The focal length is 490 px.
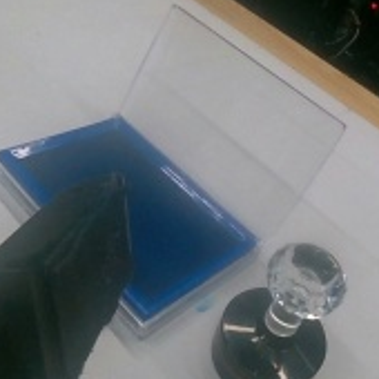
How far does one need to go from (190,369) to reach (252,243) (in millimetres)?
78

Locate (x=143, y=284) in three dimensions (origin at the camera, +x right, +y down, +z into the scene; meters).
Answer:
(-0.021, 0.046, 0.242)

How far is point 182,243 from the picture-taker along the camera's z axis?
0.873 ft

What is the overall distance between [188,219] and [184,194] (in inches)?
0.80

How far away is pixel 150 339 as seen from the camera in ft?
0.779

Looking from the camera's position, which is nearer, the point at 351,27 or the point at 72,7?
the point at 72,7

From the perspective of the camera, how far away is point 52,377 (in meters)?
0.072

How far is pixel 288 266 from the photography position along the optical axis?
197mm

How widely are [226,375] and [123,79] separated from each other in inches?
10.15

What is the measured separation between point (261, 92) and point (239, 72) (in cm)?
1.9

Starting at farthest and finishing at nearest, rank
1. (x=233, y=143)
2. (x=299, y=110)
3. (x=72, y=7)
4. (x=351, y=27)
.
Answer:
1. (x=351, y=27)
2. (x=72, y=7)
3. (x=233, y=143)
4. (x=299, y=110)

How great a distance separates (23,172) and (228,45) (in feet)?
0.448

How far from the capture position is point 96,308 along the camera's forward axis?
86 mm

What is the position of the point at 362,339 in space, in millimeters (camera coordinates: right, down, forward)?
(96, 84, 258)

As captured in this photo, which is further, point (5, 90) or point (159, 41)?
point (5, 90)

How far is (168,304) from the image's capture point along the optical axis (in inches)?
9.33

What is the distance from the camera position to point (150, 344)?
9.29 inches

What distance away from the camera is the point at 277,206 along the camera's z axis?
0.277 meters

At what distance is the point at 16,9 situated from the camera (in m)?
0.442

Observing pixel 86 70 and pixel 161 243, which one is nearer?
pixel 161 243

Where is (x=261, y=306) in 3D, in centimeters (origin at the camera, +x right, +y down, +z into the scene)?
(3.5, 5.7, 23.2)

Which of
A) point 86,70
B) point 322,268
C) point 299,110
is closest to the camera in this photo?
point 322,268

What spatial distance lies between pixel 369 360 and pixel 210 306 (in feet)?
0.298
